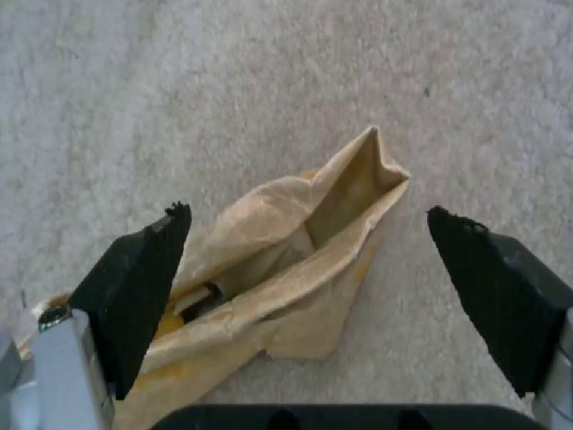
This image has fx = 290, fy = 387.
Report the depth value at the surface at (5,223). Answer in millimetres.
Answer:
191 mm
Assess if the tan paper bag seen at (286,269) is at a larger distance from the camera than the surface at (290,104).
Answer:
no
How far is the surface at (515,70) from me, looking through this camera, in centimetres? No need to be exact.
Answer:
17 cm
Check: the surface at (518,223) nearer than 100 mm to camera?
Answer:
no
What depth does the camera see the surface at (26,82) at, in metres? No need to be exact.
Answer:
0.21 m
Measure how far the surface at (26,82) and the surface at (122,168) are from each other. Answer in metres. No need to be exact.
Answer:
0.09 m
